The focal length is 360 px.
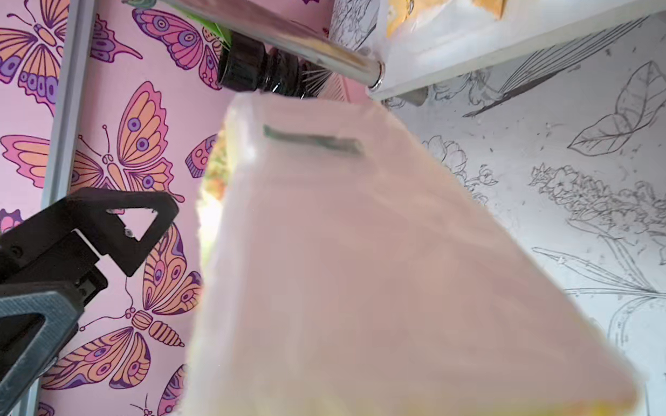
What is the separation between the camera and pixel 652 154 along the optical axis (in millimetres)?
225

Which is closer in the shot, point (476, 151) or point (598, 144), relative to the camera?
point (598, 144)

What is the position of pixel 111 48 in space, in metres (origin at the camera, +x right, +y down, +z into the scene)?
(-0.366, -0.244, 0.633)

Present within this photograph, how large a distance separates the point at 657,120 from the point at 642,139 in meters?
0.012

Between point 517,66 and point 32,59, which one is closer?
point 517,66

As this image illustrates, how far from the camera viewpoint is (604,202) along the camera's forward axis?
0.797ft

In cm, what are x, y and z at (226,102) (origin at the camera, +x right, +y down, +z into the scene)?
(-20.3, -18.7, 71.9)

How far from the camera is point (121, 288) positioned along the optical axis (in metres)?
0.669

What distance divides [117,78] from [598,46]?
676mm

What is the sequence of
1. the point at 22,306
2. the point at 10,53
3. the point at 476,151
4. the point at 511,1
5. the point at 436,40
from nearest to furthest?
the point at 22,306, the point at 511,1, the point at 436,40, the point at 476,151, the point at 10,53

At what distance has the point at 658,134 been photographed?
0.224 meters

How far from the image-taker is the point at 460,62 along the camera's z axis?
0.301 m

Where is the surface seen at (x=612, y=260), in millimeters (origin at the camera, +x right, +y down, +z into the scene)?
(186, 33, 232)

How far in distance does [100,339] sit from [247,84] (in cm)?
50.0

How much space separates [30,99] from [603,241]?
0.764 metres

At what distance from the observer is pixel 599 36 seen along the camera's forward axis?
268mm

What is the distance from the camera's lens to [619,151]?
0.793 feet

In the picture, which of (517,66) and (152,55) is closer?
(517,66)

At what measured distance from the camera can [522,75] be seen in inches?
12.67

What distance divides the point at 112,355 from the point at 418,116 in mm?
664

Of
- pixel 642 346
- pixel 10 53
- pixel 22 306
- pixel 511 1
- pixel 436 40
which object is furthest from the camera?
pixel 10 53

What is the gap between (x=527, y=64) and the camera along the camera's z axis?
0.318m

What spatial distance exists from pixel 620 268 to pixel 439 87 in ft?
0.850
